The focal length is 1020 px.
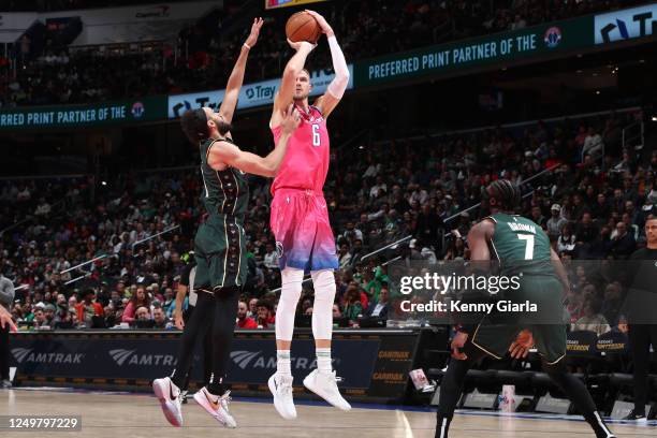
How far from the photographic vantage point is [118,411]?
30.2 ft

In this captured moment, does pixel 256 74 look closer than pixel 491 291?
No

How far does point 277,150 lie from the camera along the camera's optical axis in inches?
257

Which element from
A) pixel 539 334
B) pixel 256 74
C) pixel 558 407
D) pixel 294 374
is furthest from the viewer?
pixel 256 74

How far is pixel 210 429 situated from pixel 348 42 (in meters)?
22.4

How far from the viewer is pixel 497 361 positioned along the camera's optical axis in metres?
11.8

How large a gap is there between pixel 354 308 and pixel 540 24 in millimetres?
9828

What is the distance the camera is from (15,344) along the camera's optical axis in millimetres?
17438

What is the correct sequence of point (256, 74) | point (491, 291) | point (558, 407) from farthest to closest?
point (256, 74)
point (558, 407)
point (491, 291)

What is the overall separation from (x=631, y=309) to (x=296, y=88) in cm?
462

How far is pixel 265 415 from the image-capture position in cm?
904

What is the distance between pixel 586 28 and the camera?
836 inches

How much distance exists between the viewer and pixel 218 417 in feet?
23.5

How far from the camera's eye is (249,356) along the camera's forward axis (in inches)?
535

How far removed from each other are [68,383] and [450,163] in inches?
433

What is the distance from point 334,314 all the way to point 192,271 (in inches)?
157

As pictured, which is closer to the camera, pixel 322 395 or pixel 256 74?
pixel 322 395

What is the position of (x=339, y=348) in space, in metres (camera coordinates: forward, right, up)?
(12.62, 0.14, -1.60)

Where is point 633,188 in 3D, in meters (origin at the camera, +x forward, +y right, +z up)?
(17.11, 5.11, 0.51)

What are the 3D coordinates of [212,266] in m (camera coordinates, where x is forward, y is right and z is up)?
(7.21, -0.82, -0.34)

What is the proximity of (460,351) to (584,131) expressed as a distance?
16.5m

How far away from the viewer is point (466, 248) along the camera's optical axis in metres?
17.0
